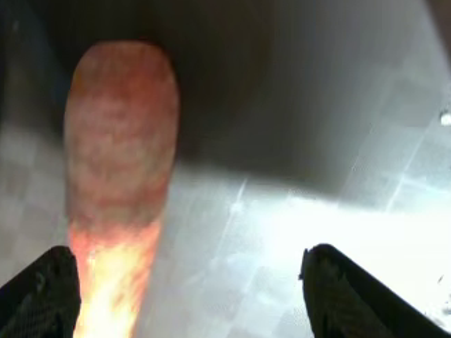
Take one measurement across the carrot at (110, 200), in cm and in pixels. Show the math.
Physical span ≈ 2.6 cm
Edges: (66, 200), (166, 200)
Apparent span = 166 - 66 = 100 px
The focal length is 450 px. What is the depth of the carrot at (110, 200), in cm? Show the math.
Depth = focal length × physical span / apparent span = 450 × 2.6 / 100 = 11.7 cm
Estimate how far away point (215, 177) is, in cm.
12.7
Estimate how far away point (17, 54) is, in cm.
13.0
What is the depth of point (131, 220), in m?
0.116
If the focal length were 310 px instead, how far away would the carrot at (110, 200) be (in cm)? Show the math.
Depth = focal length × physical span / apparent span = 310 × 2.6 / 100 = 8.1 cm
